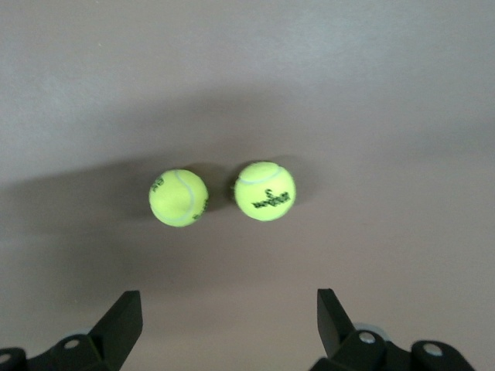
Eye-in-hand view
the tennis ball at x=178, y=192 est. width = 2.5 inches.
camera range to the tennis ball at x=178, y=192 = 12.9 inches.
